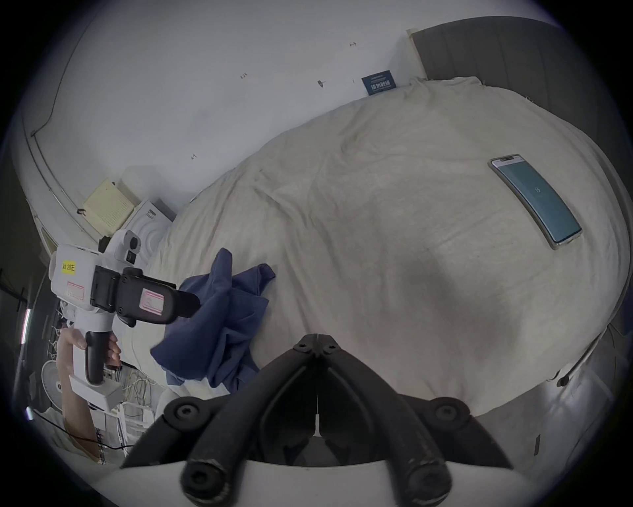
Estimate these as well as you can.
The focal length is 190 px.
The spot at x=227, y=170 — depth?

About 46 in.

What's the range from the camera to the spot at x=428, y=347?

About 5 in.

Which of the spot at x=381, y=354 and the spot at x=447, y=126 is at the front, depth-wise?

The spot at x=381, y=354.

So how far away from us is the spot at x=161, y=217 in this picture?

About 49 in.

